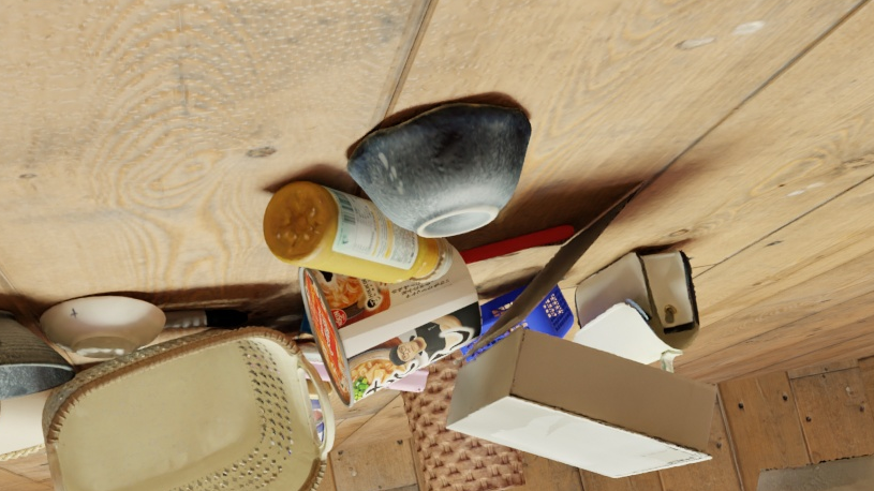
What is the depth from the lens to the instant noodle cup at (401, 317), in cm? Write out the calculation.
Opposite edges: (302, 330), (477, 303)
Actual size parallel to the image plane ≈ 14.7 cm
Size in the image = √((477 − 302)² + (330 − 303)²) = 177 px
Focal length ≈ 980 px
Depth = focal length × actual size ÷ size in the image = 980 × 14.7 ÷ 177 = 81.4 cm
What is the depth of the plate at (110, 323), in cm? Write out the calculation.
Opposite edges: (40, 328), (165, 322)
Actual size parallel to the image plane ≈ 10.5 cm
Size in the image = √((165 − 40)² + (328 − 322)²) = 125 px
Depth = focal length × actual size ÷ size in the image = 980 × 10.5 ÷ 125 = 82.3 cm
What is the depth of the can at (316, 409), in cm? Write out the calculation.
Opposite edges: (303, 373), (326, 457)
Actual size parallel to the image plane ≈ 10.3 cm
Size in the image = √((326 − 303)² + (457 − 373)²) = 87 px
Depth = focal length × actual size ÷ size in the image = 980 × 10.3 ÷ 87 = 116.0 cm
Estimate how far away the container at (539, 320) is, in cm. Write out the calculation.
Opposite edges: (463, 349), (574, 321)
Actual size parallel to the image plane ≈ 12.0 cm
Size in the image = √((574 − 463)² + (349 − 321)²) = 114 px
Depth = focal length × actual size ÷ size in the image = 980 × 12.0 ÷ 114 = 103.2 cm
